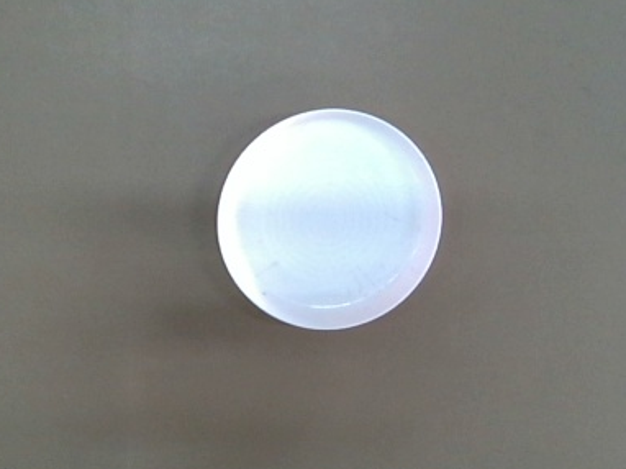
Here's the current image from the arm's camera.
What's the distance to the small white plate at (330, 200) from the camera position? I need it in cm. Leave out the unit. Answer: 53.6
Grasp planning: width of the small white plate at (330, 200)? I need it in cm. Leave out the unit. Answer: 18.5
